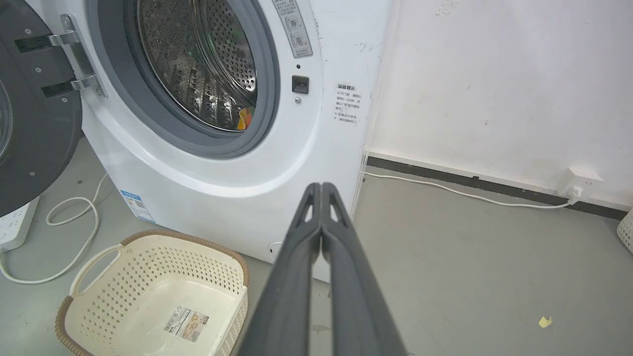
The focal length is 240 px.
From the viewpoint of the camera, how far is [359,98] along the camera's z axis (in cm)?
28.7

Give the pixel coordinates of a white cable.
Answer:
(98, 221)

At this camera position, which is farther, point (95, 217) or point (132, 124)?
point (95, 217)

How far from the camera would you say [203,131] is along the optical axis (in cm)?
52.0

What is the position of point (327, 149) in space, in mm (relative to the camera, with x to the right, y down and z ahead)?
(18, -37, 344)

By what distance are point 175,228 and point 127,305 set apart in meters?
0.204

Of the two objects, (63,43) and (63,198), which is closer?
(63,43)

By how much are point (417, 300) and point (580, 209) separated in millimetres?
750

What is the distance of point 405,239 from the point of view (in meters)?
0.713

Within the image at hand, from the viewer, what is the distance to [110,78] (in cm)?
42.4

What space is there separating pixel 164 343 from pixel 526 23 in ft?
3.710

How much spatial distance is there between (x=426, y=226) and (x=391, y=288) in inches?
9.89

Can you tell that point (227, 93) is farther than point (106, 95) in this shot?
Yes

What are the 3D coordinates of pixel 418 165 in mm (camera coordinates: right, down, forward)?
(389, -34, 900)

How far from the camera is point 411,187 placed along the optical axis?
0.884 metres

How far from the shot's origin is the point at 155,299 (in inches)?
21.82

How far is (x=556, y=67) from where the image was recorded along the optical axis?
614mm

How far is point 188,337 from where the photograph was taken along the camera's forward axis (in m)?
0.497
